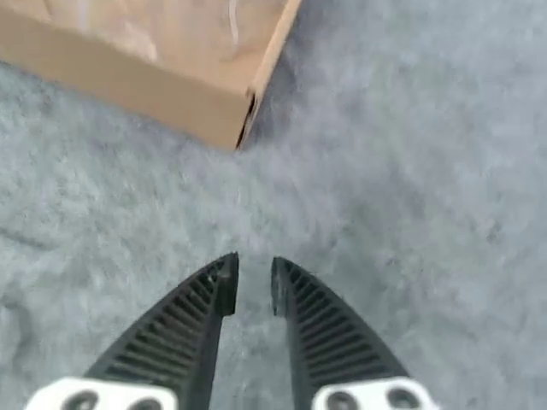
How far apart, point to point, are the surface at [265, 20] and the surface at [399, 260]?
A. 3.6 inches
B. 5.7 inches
B

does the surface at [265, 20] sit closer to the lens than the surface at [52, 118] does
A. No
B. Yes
A

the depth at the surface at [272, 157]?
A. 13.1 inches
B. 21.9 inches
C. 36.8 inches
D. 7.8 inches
D

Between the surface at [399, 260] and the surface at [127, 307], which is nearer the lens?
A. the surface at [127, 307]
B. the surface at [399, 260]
A

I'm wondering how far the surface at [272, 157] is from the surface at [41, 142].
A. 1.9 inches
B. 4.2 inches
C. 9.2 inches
B

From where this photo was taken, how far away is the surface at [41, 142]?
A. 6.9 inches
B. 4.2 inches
A

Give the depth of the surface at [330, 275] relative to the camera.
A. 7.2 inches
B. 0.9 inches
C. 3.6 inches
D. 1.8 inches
A

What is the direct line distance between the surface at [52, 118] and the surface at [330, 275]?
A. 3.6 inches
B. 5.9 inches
B

